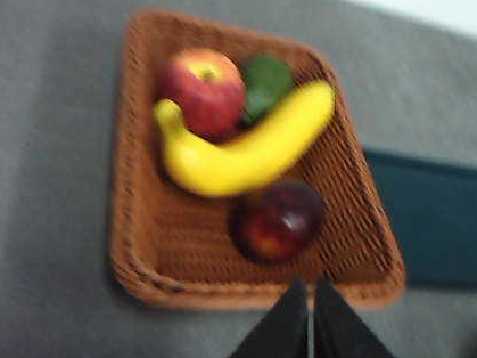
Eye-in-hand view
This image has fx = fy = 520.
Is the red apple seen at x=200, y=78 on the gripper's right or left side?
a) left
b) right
a
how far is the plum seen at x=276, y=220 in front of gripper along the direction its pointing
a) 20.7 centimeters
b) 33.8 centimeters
a
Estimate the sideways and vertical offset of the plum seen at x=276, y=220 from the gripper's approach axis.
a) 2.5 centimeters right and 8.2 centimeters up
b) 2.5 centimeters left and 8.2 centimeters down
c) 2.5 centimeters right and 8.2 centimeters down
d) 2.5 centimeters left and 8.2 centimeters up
b
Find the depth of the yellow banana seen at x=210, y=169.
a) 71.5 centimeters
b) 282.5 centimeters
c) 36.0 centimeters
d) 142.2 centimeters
c
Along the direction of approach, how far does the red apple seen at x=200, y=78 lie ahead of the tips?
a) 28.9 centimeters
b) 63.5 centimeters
a
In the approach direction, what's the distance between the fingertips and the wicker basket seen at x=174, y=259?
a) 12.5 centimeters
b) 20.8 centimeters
b
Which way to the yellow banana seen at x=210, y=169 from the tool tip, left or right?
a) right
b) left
b
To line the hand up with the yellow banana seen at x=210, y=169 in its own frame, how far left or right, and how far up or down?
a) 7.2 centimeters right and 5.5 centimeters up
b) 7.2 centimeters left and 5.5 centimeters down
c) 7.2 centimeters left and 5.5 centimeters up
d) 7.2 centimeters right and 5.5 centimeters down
b
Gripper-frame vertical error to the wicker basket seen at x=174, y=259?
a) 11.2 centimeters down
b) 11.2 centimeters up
a
